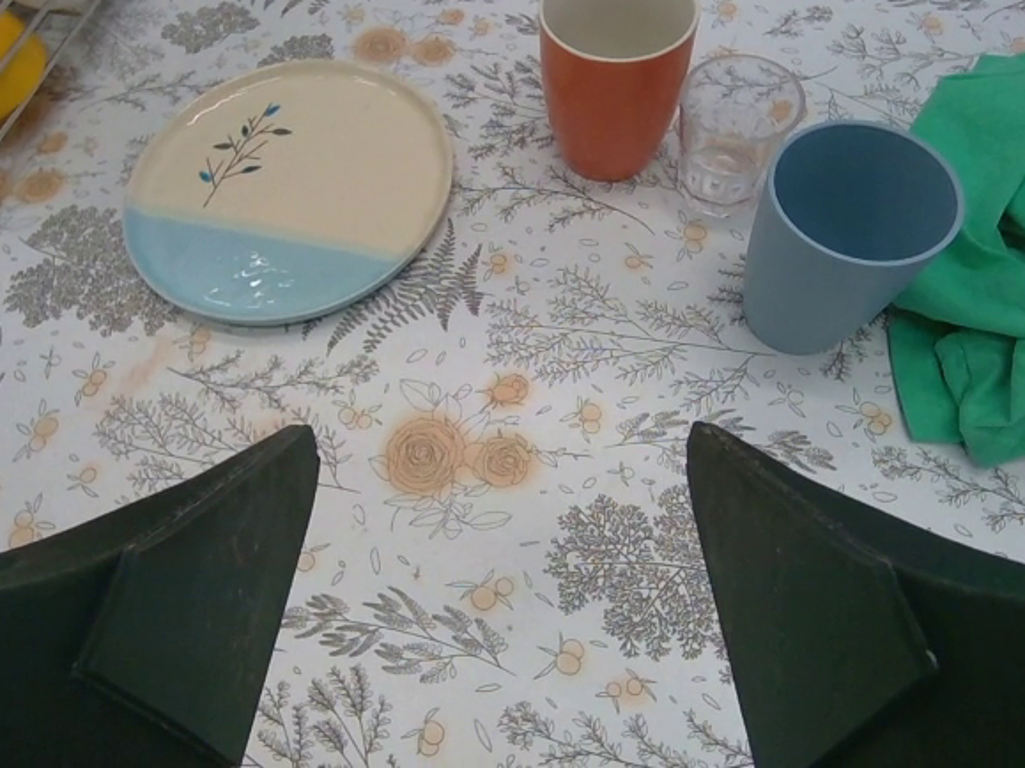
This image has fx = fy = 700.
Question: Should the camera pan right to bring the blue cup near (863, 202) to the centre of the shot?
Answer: yes

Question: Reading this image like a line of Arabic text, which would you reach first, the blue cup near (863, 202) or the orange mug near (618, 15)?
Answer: the blue cup

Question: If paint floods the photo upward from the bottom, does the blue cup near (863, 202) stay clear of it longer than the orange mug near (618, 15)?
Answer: no

